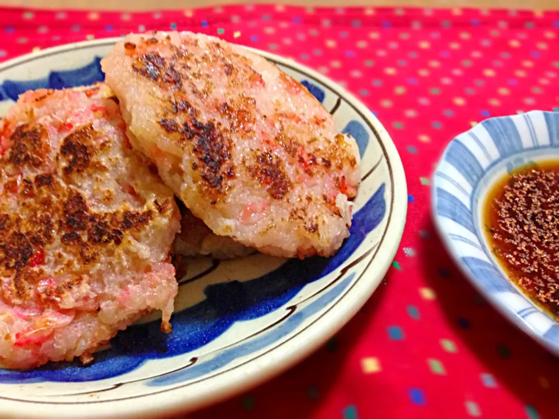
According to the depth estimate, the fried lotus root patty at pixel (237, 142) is 19.3 cm from the camera.
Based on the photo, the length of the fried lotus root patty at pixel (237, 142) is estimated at 9.0 cm.
